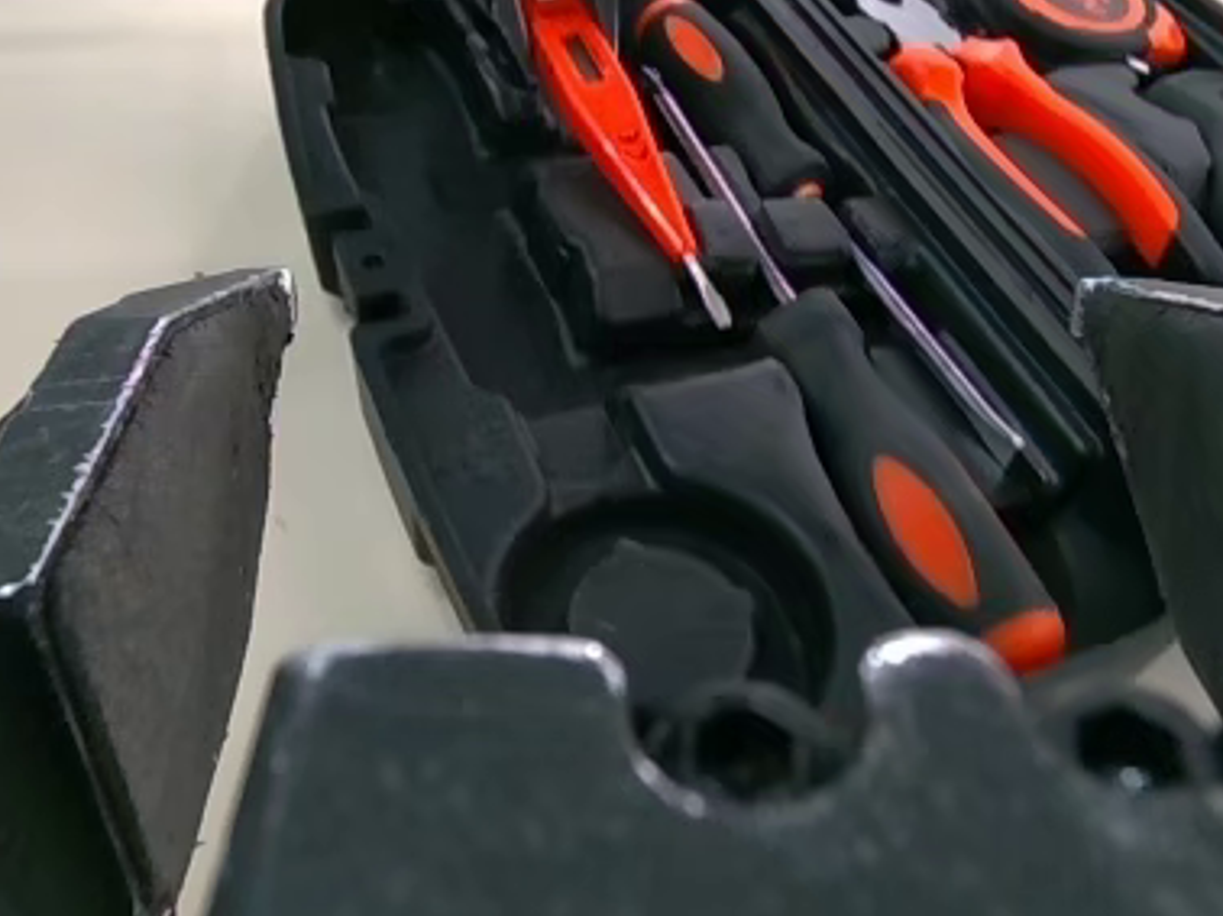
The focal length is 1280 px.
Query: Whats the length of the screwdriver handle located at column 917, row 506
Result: Tip to tip, the screwdriver handle located at column 917, row 506 measures about 8.9 centimeters.
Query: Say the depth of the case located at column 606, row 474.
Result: Along the camera's viewing axis, the case located at column 606, row 474 is 24.2 centimeters out.
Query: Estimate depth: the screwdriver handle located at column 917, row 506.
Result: The estimated depth of the screwdriver handle located at column 917, row 506 from the camera is 23.8 centimeters.
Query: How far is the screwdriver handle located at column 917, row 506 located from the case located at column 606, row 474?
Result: The case located at column 606, row 474 lies at a distance from the screwdriver handle located at column 917, row 506 of about 5.8 centimeters.
